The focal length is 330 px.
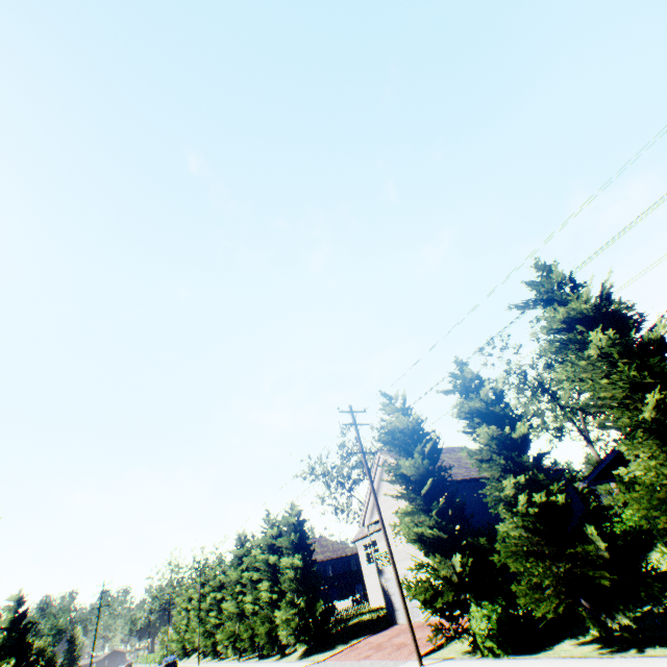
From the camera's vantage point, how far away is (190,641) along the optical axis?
51.0 metres

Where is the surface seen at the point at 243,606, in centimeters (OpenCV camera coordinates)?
(-934, 2824, 3456)

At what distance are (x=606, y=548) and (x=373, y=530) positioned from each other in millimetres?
28242

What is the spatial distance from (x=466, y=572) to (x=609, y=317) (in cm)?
1233

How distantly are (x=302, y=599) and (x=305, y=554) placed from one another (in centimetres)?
329

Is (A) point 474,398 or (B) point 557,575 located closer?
(B) point 557,575

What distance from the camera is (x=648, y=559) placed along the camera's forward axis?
17.2 meters

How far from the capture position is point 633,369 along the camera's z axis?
10.6 meters

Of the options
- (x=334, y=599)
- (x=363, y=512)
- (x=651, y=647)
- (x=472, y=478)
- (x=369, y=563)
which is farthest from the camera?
(x=334, y=599)

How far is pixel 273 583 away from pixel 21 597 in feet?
79.9

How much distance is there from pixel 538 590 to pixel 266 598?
27.3 metres

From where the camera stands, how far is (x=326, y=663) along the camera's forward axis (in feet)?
67.2

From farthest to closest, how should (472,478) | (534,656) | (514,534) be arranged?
(472,478) → (514,534) → (534,656)

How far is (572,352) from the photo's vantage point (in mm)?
12734

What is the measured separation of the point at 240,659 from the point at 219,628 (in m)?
12.3

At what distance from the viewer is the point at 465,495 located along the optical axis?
904 inches

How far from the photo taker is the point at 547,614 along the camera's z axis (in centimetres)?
1064

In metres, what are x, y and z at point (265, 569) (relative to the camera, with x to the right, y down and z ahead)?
(-6.67, 23.07, 32.59)

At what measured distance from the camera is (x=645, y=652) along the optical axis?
30.3 feet

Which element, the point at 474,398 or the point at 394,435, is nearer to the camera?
the point at 474,398

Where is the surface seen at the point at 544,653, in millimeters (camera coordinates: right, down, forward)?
(7213, 10953, 11398)

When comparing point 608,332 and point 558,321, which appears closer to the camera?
point 608,332

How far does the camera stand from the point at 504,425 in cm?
1423
